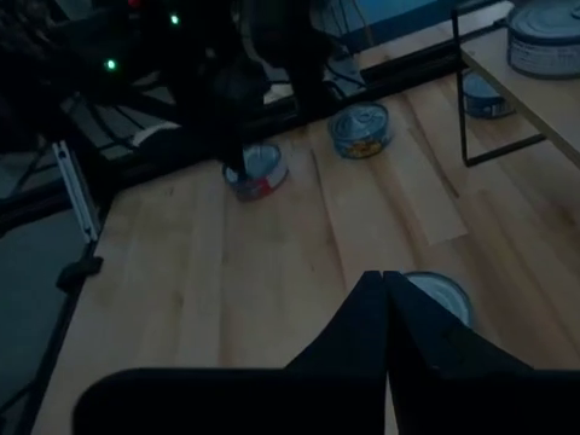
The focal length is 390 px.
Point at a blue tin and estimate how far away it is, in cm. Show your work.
Position in the image: (358, 127)
Endpoints: (331, 136), (388, 126)
Apparent span = √((388 - 331)² + (136 - 126)²) = 58 px
True span ≈ 7.8 cm
Depth = focal length · true span / apparent span = 390 · 7.8 / 58 = 52.4 cm
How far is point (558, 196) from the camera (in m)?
0.402
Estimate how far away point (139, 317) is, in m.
0.441
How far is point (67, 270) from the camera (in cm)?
52.4
